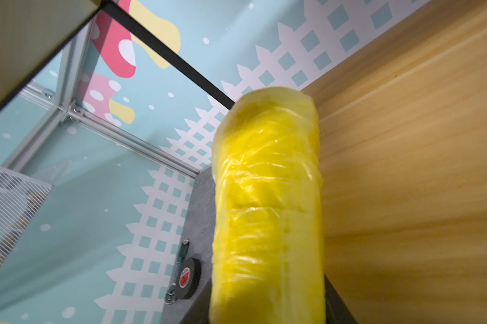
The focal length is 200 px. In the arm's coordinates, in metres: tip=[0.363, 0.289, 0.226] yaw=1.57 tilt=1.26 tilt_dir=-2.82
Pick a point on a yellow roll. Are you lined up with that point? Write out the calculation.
Yellow roll: at (269, 202)
Spot straight below the gripper: (310, 298)
Offset right in the image: about 0.026 m (as if seen from straight overhead; perspective puts the point's pixel left of the landing spot)
Offset up in the image: about 0.023 m
Image right, in the arm's axes = (cos(yaw), sin(yaw)) = (cos(1.57), sin(1.57)) = (0.001, 1.000)
Image up, in the arm's axes = (-sin(yaw), cos(yaw)) = (-1.000, 0.001)
Move = offset right * image right + offset up * image up = 0.026 * (0.001, 1.000) + 0.023 * (-1.000, 0.001) = (-0.023, 0.026) m
New position = tip + move = (0.363, 0.289) + (-0.023, 0.026) = (0.340, 0.315) m
Distance to move = sqrt((-0.023)^2 + 0.026^2) = 0.035 m
Lined up (within 0.02 m)? 0.035 >= 0.02, so no
